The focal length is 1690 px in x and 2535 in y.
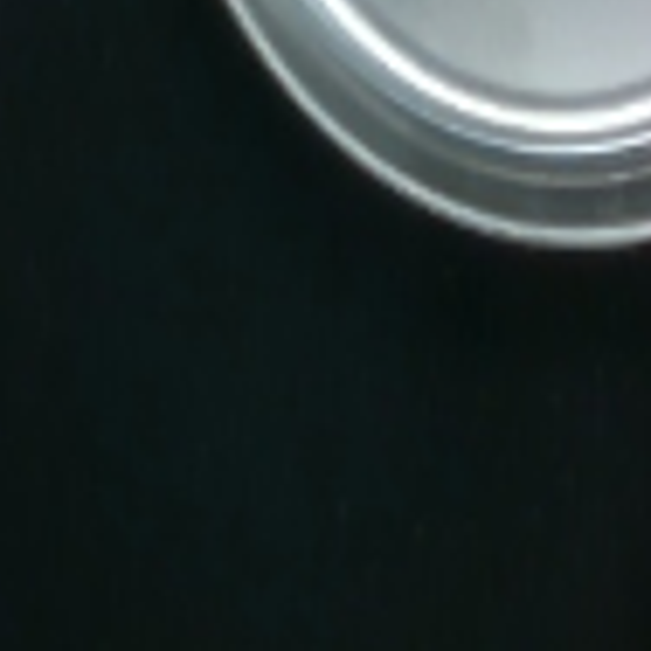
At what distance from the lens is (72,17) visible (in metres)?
0.32

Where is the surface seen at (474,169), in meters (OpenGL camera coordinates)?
(0.027, 0.019, -0.311)

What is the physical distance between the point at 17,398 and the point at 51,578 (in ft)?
0.08

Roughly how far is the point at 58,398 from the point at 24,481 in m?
0.01

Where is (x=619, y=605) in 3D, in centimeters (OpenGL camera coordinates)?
(5.5, -3.5, -31.8)

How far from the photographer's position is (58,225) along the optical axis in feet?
1.03

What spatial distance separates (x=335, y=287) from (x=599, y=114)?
5.3 cm

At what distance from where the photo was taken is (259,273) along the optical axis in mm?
317

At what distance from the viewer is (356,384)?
0.32 metres

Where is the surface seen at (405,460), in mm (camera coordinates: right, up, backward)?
(15, -17, -317)

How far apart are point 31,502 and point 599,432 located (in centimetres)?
10.6

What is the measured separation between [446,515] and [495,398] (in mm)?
17

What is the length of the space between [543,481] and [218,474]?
0.06 meters

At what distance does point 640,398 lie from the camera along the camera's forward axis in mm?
319

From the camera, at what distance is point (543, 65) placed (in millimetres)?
318

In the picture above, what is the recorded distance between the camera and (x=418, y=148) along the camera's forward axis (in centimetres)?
31.0

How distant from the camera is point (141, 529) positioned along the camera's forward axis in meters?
0.32

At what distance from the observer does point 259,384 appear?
1.038 ft
